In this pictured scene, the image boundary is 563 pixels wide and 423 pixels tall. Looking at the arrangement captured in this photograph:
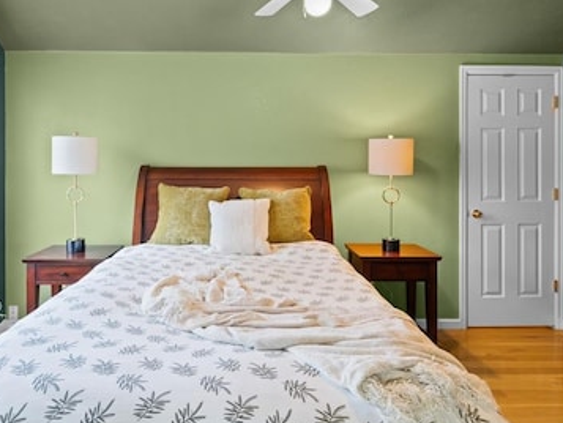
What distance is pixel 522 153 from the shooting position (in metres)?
4.00

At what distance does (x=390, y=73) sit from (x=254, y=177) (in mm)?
1404

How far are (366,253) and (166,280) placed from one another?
183cm

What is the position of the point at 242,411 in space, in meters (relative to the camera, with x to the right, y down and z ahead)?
(-0.11, 0.51, 1.26)

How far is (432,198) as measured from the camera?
3984 mm

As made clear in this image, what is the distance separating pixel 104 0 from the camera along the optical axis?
317cm

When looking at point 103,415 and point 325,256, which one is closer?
point 103,415

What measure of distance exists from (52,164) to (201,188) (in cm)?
108

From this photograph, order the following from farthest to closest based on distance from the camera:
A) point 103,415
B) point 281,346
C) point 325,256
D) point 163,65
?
1. point 163,65
2. point 325,256
3. point 281,346
4. point 103,415

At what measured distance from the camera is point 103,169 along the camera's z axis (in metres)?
3.70

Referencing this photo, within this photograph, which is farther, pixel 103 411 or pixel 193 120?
pixel 193 120

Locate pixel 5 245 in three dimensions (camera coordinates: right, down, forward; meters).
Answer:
(-2.25, 0.27, 3.70)

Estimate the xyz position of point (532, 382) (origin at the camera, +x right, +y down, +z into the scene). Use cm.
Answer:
(152, 103, 313)

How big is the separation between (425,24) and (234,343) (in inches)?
118

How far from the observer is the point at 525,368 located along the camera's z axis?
11.0ft

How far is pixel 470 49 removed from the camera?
151 inches

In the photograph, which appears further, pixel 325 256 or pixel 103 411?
pixel 325 256

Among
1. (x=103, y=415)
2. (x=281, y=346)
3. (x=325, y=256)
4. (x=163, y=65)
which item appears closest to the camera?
(x=103, y=415)

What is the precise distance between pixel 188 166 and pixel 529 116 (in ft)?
9.22

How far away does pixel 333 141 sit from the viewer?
385 cm

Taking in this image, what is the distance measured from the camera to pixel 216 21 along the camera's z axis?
3405 mm

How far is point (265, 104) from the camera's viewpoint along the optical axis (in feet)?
12.4

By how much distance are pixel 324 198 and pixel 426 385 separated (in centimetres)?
242
